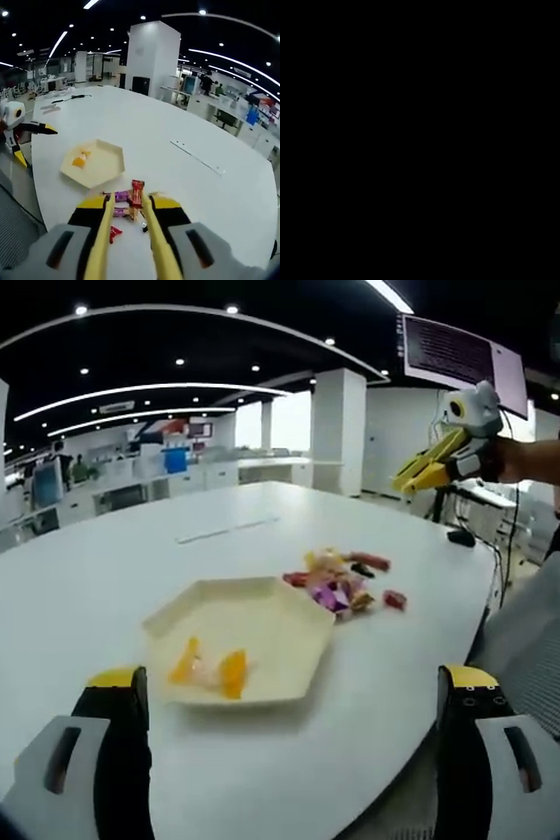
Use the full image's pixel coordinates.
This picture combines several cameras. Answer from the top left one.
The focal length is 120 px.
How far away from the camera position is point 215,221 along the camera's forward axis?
0.245 metres

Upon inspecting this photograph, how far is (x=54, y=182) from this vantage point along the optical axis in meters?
0.286

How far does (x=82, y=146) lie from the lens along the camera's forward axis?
0.417m

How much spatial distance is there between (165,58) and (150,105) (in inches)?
95.40

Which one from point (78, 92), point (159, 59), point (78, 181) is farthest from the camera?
point (159, 59)

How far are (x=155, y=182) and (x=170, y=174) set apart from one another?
67 millimetres

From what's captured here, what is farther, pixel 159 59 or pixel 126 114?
pixel 159 59

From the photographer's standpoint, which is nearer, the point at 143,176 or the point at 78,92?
the point at 143,176

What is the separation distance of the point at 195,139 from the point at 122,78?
3524 mm

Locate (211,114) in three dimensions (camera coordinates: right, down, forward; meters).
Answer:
(1.709, -0.601, 2.496)

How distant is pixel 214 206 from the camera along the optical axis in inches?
11.38

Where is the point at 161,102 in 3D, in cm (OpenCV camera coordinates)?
(22.4, -37.3, 118.7)

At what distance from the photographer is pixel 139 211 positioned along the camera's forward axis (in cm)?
27.1

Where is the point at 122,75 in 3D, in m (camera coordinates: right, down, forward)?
(-0.503, -2.044, 3.434)

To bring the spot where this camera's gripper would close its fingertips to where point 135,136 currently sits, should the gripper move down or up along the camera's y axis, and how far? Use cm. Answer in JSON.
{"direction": "up", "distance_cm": 7.6}

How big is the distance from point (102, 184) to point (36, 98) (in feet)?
5.188

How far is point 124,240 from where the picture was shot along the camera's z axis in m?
0.199

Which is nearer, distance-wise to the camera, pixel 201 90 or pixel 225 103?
pixel 225 103

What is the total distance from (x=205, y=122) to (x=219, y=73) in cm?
688.1

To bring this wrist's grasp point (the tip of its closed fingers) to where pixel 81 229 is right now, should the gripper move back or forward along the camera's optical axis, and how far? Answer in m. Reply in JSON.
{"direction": "back", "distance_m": 0.075}

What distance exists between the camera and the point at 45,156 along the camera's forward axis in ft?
1.190

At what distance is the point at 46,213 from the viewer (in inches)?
7.87

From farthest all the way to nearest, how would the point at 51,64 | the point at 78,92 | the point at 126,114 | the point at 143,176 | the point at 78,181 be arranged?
the point at 51,64 → the point at 78,92 → the point at 126,114 → the point at 143,176 → the point at 78,181

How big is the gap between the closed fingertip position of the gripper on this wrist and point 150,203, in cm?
3.9

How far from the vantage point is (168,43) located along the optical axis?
7.914 feet

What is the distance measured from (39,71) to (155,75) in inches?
237.12

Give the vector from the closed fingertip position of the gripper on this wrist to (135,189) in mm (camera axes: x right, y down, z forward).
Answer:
(-13, 77, 187)
